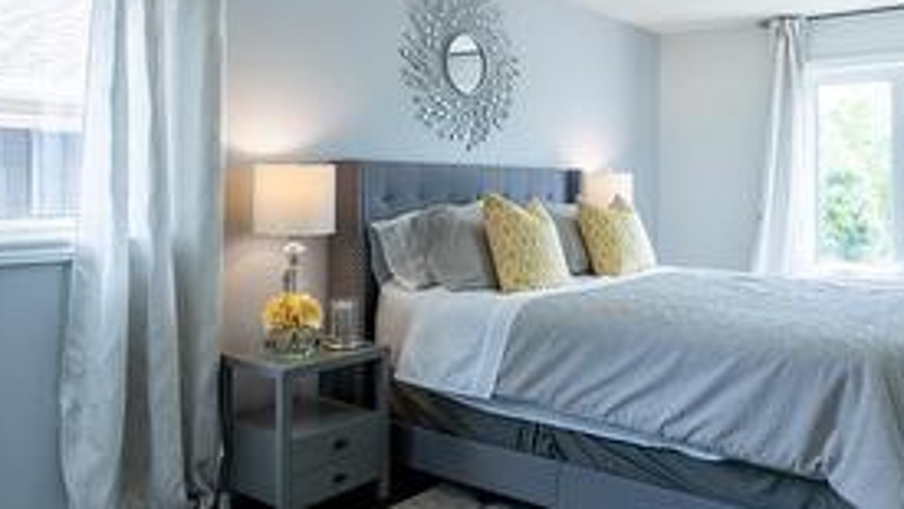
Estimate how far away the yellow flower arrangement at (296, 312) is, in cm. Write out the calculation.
Edge pixels: (261, 313), (323, 310)
True span: about 22.8 cm
Span in the image = sqrt((323 - 261)^2 + (313 - 310)^2) = 62 px
Focal length: about 750 px
Distance from the camera = focal length * true span / span in the image = 750 * 22.8 / 62 = 275.8 cm
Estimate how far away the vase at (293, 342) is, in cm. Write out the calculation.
Edge pixels: (264, 340), (322, 340)
True span: about 21.8 cm
Span in the image = 322 - 264 = 58 px
Distance from the camera = focal length * true span / span in the image = 750 * 21.8 / 58 = 281.9 cm
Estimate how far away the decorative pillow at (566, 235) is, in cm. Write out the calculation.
Edge pixels: (558, 202), (586, 275)
True span: about 40.6 cm
Span in the image = sqrt((586 - 558)^2 + (275 - 202)^2) = 78 px
Distance from the camera = focal length * true span / span in the image = 750 * 40.6 / 78 = 390.4 cm
